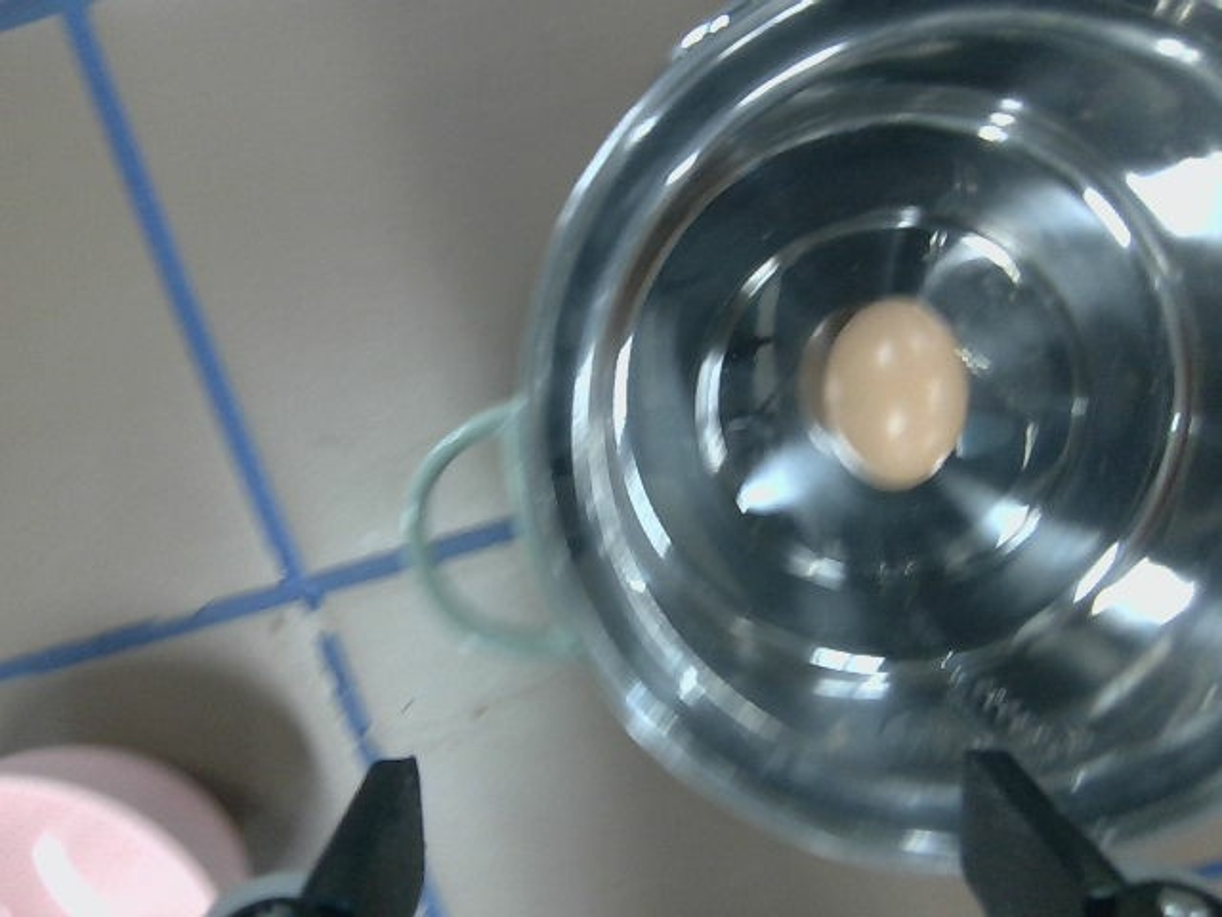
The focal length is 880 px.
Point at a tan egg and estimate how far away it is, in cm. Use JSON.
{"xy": [892, 381], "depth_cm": 26.6}
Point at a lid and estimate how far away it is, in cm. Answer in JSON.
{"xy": [808, 631], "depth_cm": 30.3}
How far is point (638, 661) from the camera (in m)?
0.236
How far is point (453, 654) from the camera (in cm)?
36.5
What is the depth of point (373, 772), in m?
0.141
